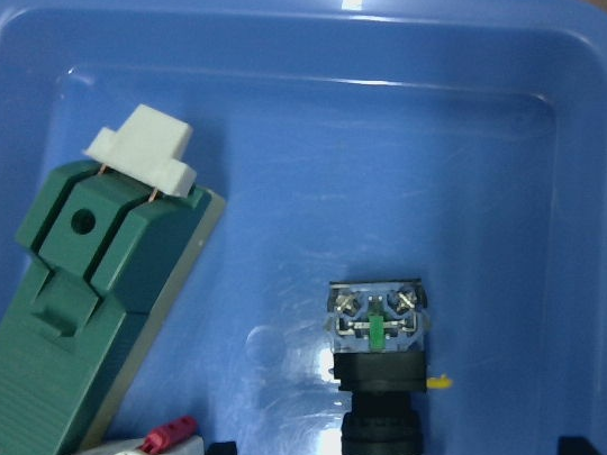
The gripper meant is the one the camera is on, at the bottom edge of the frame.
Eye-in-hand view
Prompt: how far till the fingertips are even with the blue tray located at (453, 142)
In centimeters, please. Format: JSON
Response: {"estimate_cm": 6.3}

Prompt: Please say if the blue tray is on the left or right of the tool. Format: JSON
Response: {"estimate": "right"}

Prompt: In the image, to point at the blue tray, up or down for the end effector? Format: JSON
Response: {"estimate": "up"}

